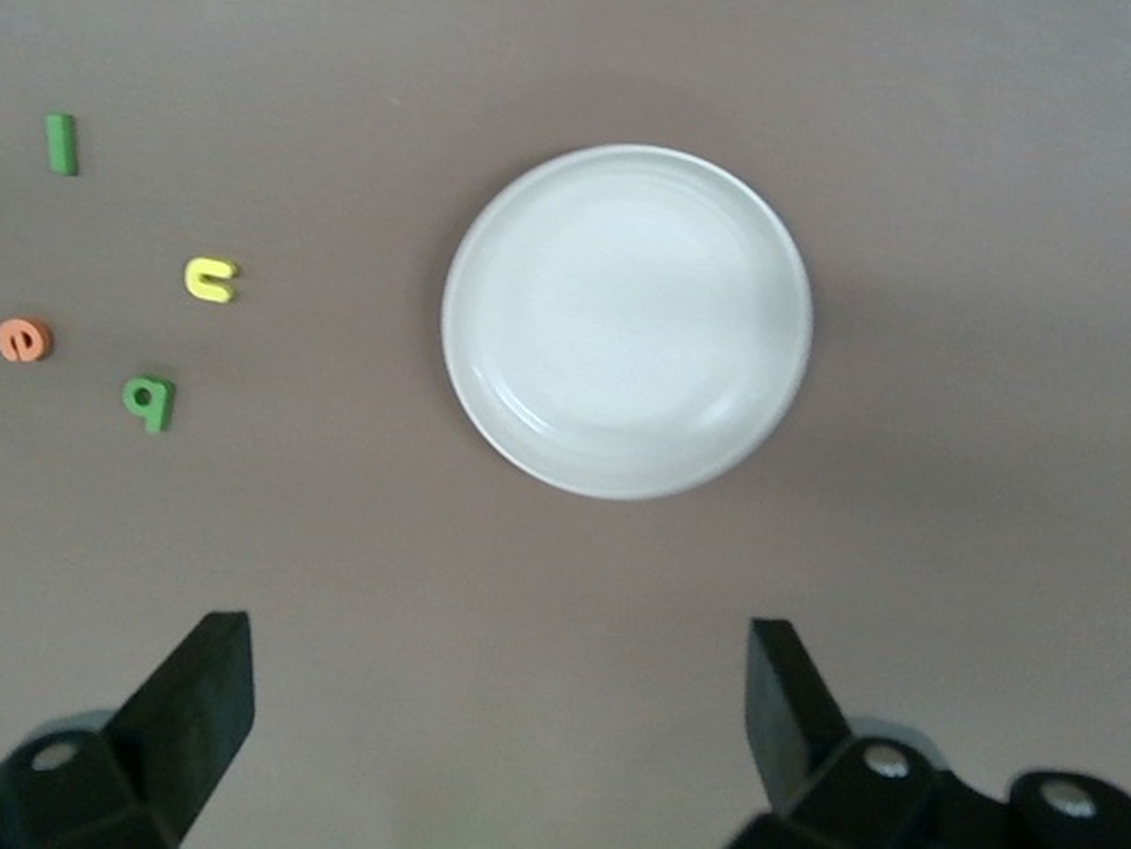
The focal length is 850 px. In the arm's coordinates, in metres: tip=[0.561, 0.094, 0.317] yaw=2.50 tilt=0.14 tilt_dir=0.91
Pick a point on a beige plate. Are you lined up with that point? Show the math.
Beige plate: at (627, 325)
Going straight down, the gripper lands at: (537, 291)
Offset right in the picture ≈ 0.050 m
Offset up in the picture ≈ -0.020 m
Picture right, in the arm's axes = (cos(yaw), sin(yaw)) = (cos(2.50), sin(2.50)) = (-0.801, 0.598)
Picture up, in the arm's axes = (-sin(yaw), cos(yaw)) = (-0.598, -0.801)
Move = offset right × picture right + offset up × picture up = 0.050 × (-0.801, 0.598) + (-0.020) × (-0.598, -0.801) = (-0.028, 0.046) m
Goal = tip + move = (0.561, 0.094) + (-0.028, 0.046) = (0.533, 0.140) m
Distance to move = √((-0.028)² + 0.046²) = 0.054 m
Lined up (within 0.02 m)? 0.054 ≥ 0.02, so no
